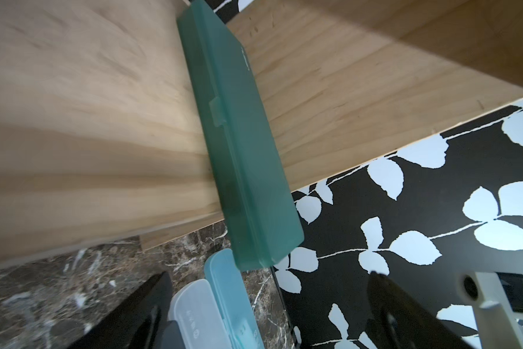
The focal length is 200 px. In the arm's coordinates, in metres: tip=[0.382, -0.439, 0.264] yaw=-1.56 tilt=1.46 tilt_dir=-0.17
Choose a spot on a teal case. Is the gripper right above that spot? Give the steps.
Teal case: at (265, 230)
Going straight down, the gripper lands at: (232, 294)
Gap right in the image ≈ -0.004 m
Gap up in the image ≈ 0.027 m
Image right, in the arm's axes = (cos(yaw), sin(yaw)) = (cos(-1.56), sin(-1.56)) = (0.011, -1.000)
Image up, in the arm's axes = (-sin(yaw), cos(yaw)) = (1.000, 0.011)
Move = gap right * image right + gap up * image up = -0.004 * (0.011, -1.000) + 0.027 * (1.000, 0.011) = (0.027, 0.004) m
Target = tip + move = (0.382, -0.439) + (0.027, 0.004) = (0.409, -0.435) m
Distance to move = sqrt(0.027^2 + 0.004^2) = 0.027 m
Lined up (within 0.02 m)? 0.027 >= 0.02, so no
